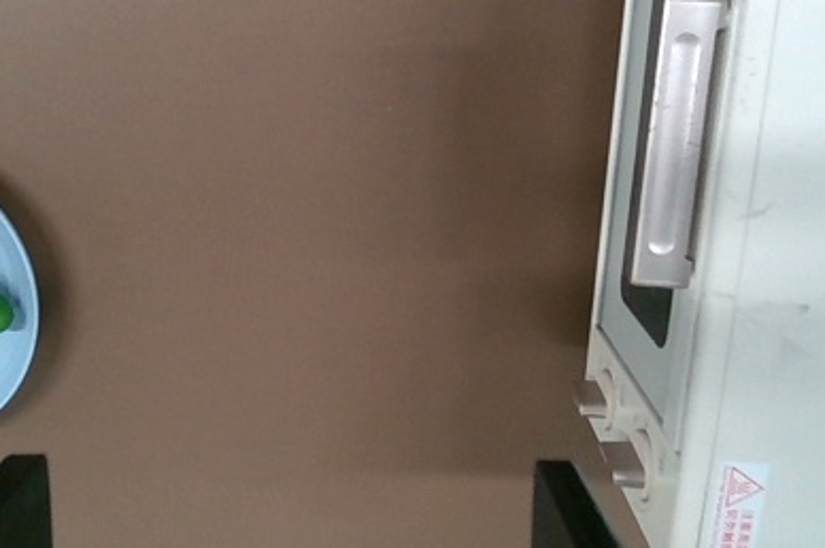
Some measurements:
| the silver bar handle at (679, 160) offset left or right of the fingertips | 152 mm to the right |
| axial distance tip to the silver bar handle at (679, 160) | 217 mm |
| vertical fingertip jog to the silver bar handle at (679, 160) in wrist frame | 35 mm up |
